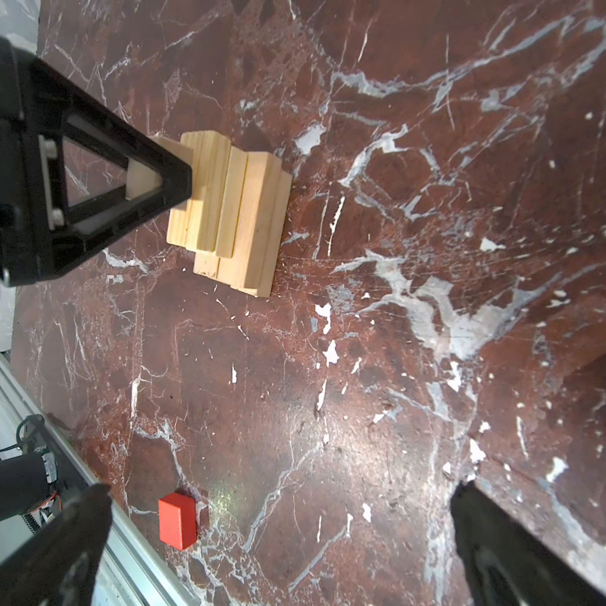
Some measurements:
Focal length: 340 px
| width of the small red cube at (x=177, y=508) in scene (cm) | 3.1 |
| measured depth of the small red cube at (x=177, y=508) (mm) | 269 |
